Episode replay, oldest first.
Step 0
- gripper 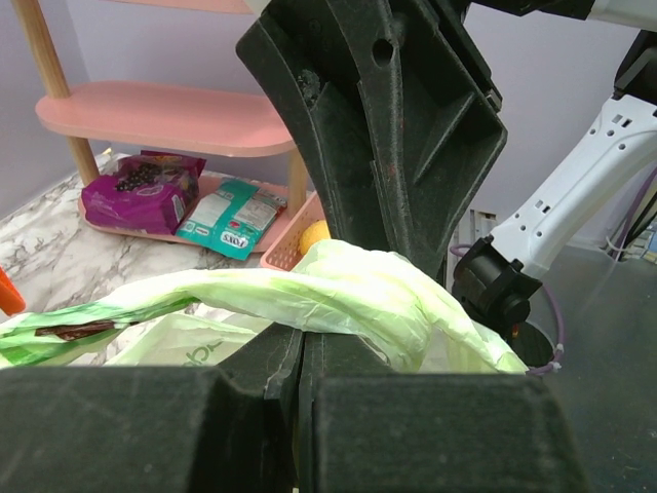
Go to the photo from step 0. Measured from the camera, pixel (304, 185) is 642mm away.
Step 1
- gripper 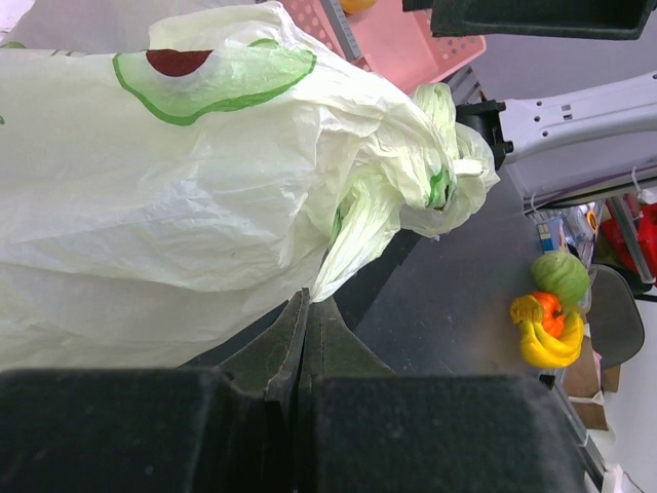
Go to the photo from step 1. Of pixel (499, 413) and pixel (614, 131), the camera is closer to pixel (499, 413).
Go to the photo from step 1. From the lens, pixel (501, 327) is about 668mm away.
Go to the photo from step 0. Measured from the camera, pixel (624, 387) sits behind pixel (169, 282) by 411mm.
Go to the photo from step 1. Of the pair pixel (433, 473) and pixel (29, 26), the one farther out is pixel (29, 26).
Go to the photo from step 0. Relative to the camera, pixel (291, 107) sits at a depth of 168mm.
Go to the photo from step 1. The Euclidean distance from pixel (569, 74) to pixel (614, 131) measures 307mm.
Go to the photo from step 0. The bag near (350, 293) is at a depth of 98mm.
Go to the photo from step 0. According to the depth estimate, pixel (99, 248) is 631mm from the camera.
